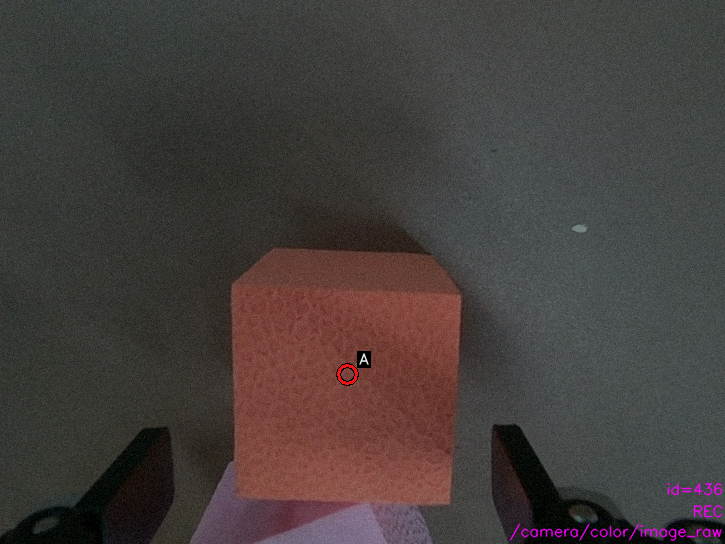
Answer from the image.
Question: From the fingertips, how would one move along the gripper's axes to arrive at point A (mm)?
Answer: right 6, up 28, back 24

